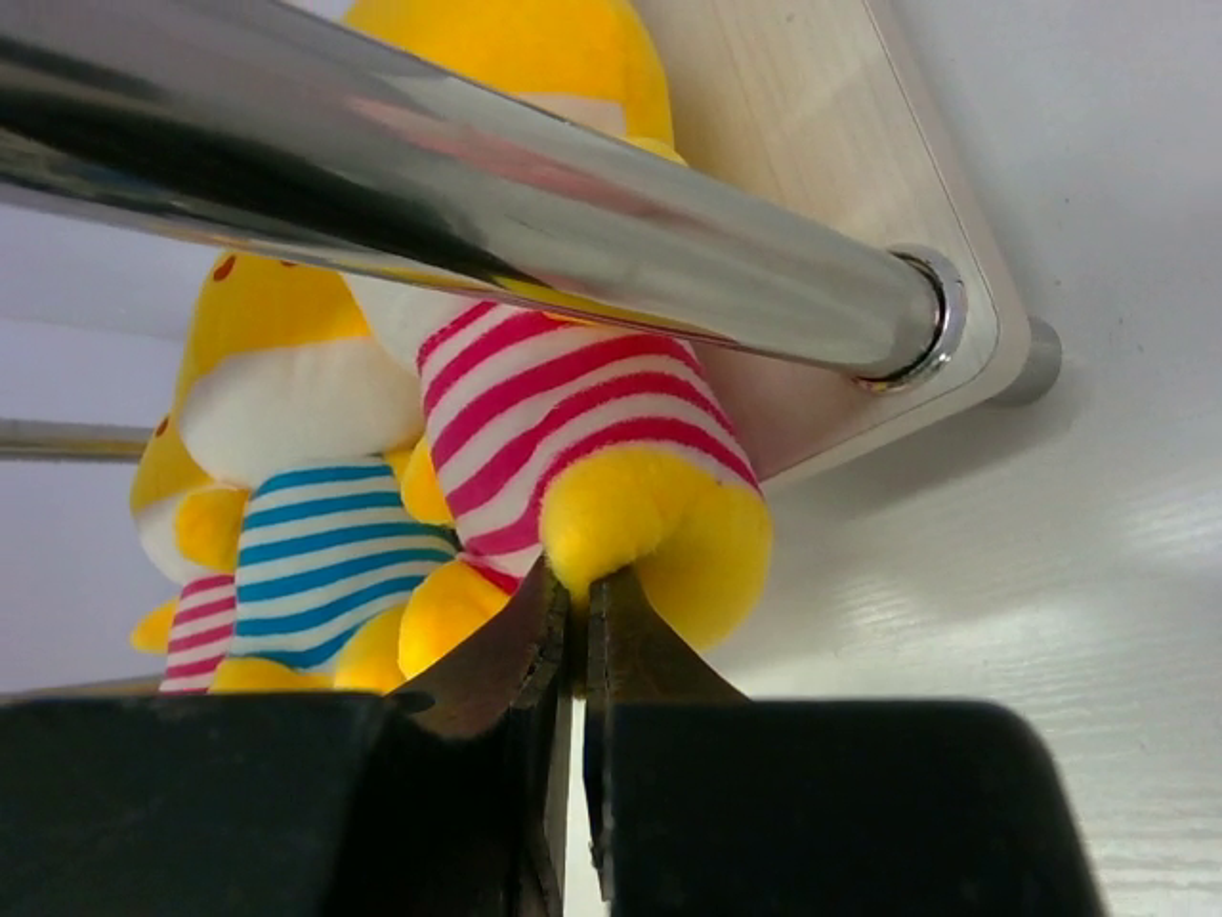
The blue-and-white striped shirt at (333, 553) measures 7.6 centimetres across.
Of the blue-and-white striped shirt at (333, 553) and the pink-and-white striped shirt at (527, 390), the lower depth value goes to the pink-and-white striped shirt.
